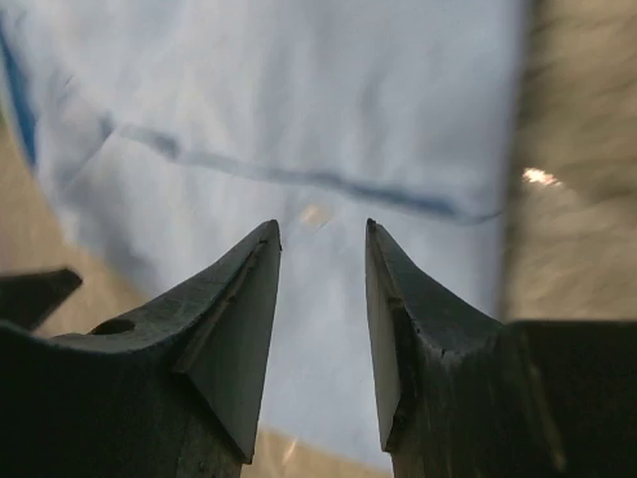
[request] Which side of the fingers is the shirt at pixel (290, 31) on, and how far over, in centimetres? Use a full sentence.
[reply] The off-center distance of the shirt at pixel (290, 31) from the gripper centerline is 1.6 centimetres left.
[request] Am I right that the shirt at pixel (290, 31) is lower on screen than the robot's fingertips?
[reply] No.
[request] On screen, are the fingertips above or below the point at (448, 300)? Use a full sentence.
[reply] The fingertips appear above the point at (448, 300) in the photo.
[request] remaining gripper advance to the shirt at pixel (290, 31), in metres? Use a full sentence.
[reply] Along where the gripper points, the separation between its tips and the shirt at pixel (290, 31) is 0.097 metres.
